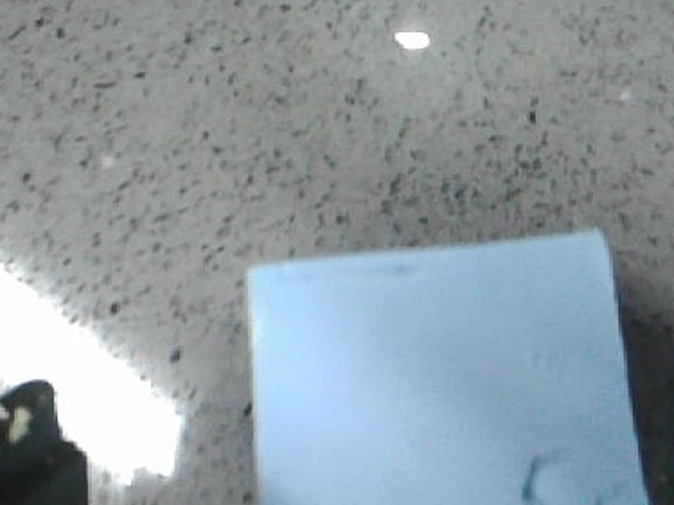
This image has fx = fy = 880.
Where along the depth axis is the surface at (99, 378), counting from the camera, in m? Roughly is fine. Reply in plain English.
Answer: Along the camera's viewing axis, the surface at (99, 378) is 0.20 m out.
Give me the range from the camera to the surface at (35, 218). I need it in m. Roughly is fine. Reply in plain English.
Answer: Along the camera's viewing axis, the surface at (35, 218) is 0.21 m out.
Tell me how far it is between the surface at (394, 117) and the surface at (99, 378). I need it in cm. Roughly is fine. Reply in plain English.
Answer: The segment joining the surface at (394, 117) and the surface at (99, 378) has a length of 9 cm.
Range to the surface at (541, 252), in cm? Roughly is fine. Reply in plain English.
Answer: Relative to the camera, the surface at (541, 252) sits at a depth of 15 cm.
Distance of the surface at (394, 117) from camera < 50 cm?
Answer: Yes.
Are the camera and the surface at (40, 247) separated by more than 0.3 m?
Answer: No.
